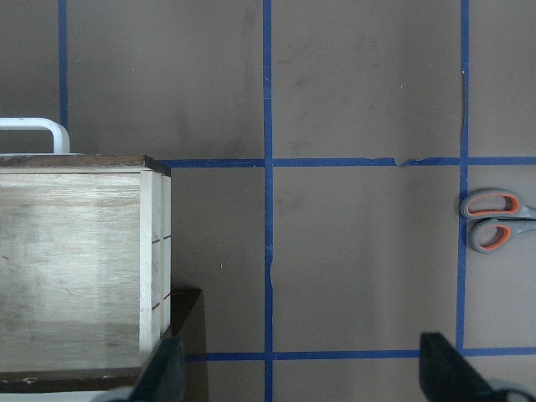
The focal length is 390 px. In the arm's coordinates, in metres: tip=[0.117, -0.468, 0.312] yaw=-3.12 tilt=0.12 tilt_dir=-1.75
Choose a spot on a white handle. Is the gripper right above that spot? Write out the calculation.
White handle: pixel (19, 123)
Spot straight below the gripper: (276, 252)
Offset right in the image ≈ -0.208 m
Offset up in the image ≈ 0.129 m
Image right, in the arm's axes = (cos(yaw), sin(yaw)) = (cos(-3.12), sin(-3.12)) = (-1.000, -0.022)
Image up, in the arm's axes = (-sin(yaw), cos(yaw)) = (0.022, -1.000)
Move = offset right * image right + offset up * image up = -0.208 * (-1.000, -0.022) + 0.129 * (0.022, -1.000) = (0.211, -0.124) m
Target = tip + move = (0.117, -0.468) + (0.211, -0.124) = (0.328, -0.592) m
Distance to move = sqrt(0.211^2 + (-0.124)^2) = 0.245 m
Lined up (within 0.02 m)? 0.245 >= 0.02, so no
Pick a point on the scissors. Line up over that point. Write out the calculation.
Scissors: pixel (511, 221)
Spot straight below the gripper: (276, 252)
Offset right in the image ≈ 0.287 m
Offset up in the image ≈ 0.031 m
Image right, in the arm's axes = (cos(yaw), sin(yaw)) = (cos(-3.12), sin(-3.12)) = (-1.000, -0.022)
Image up, in the arm's axes = (-sin(yaw), cos(yaw)) = (0.022, -1.000)
Move = offset right * image right + offset up * image up = 0.287 * (-1.000, -0.022) + 0.031 * (0.022, -1.000) = (-0.286, -0.037) m
Target = tip + move = (0.117, -0.468) + (-0.286, -0.037) = (-0.169, -0.505) m
Distance to move = sqrt((-0.286)^2 + (-0.037)^2) = 0.288 m
Lined up to begin with (within 0.02 m)? 0.288 >= 0.02, so no
